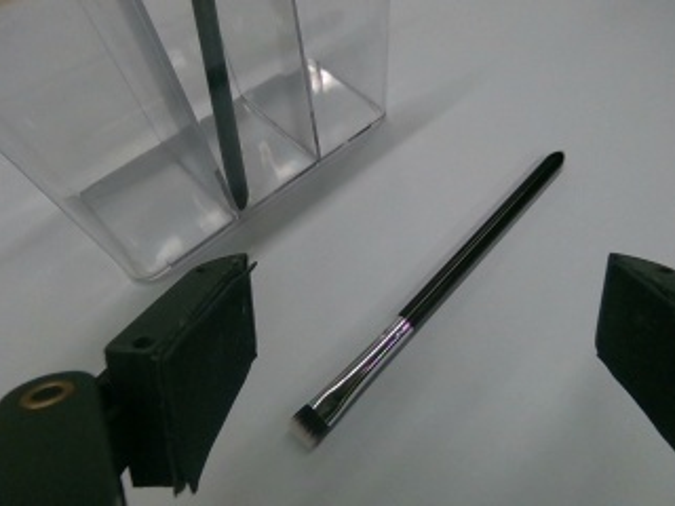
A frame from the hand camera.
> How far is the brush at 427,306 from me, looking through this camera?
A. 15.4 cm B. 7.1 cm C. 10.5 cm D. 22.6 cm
A.
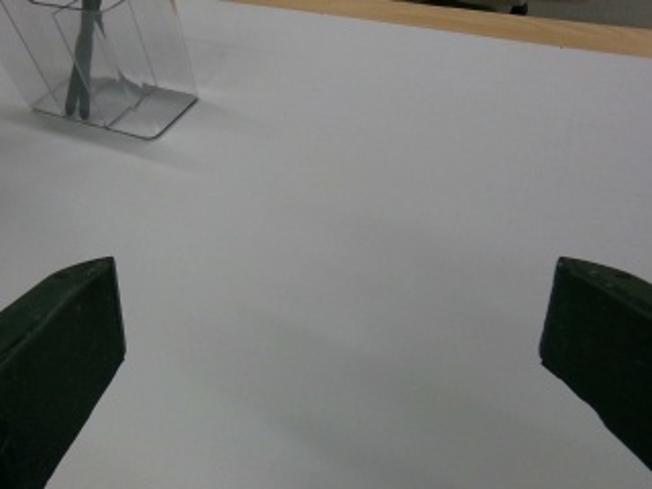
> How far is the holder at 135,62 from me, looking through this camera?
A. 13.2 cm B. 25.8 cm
B.
